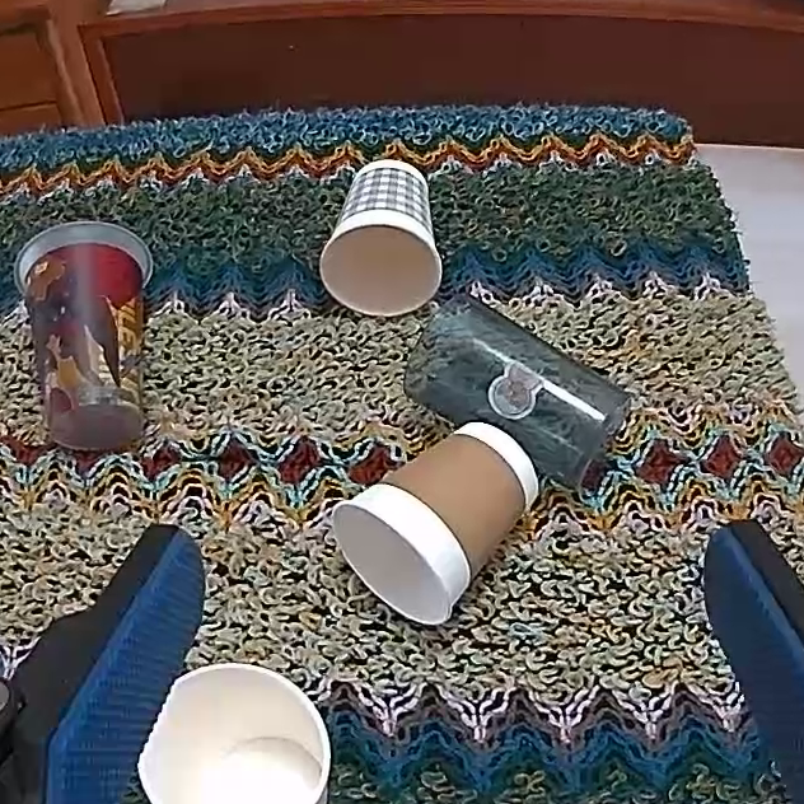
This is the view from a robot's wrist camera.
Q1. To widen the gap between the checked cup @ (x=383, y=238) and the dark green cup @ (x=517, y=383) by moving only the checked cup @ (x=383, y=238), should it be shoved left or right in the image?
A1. left

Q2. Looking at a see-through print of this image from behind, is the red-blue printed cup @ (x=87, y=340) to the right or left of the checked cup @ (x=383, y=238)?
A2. right

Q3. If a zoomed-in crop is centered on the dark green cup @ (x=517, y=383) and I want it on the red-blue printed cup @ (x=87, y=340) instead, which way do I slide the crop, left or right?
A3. left

